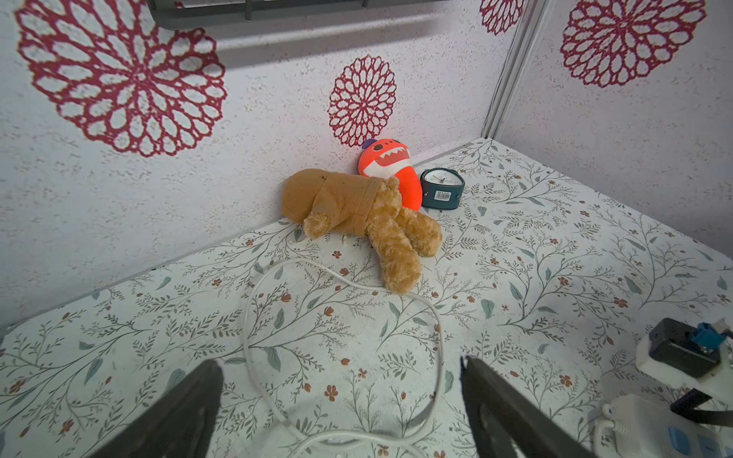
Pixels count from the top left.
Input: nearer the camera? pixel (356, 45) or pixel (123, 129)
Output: pixel (123, 129)
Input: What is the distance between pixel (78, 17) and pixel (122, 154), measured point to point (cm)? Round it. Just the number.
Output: 15
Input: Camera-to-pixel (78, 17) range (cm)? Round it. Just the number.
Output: 28
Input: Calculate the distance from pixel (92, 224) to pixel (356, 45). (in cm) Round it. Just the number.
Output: 51
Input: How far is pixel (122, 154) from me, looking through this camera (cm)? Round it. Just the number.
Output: 37
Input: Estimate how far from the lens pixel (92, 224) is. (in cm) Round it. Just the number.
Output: 39
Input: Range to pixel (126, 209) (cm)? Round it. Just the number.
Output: 41
